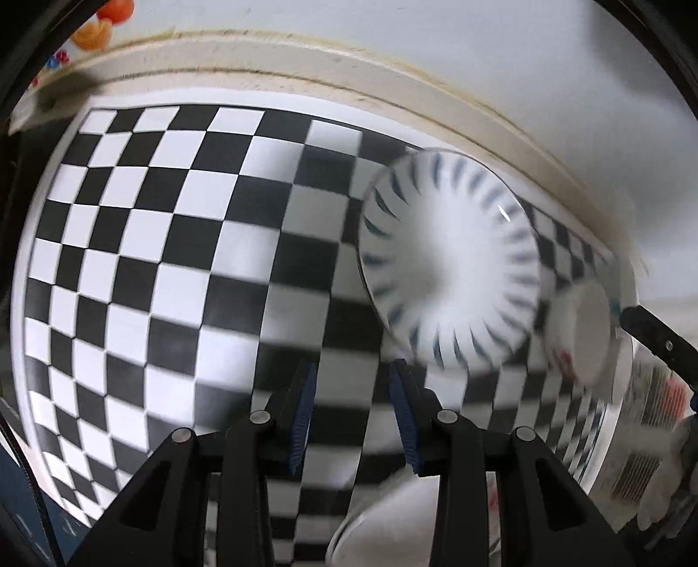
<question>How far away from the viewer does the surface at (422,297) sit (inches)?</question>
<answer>7.7 in</answer>
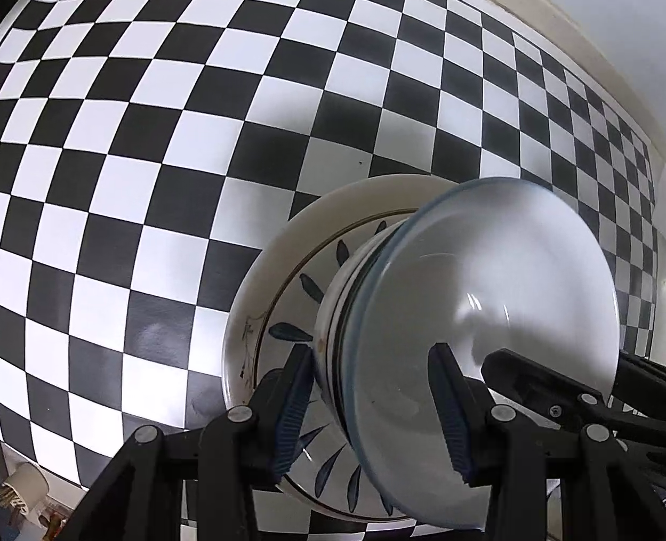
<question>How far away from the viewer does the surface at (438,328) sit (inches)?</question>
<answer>5.6 in</answer>
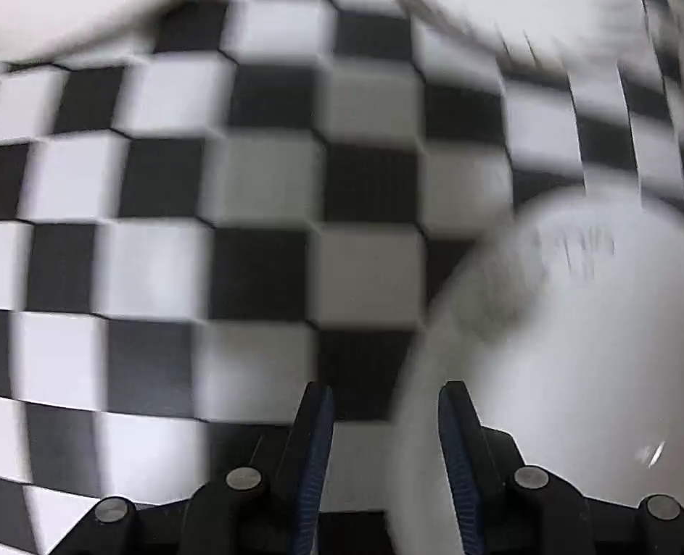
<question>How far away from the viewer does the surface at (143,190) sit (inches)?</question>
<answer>6.5 in</answer>
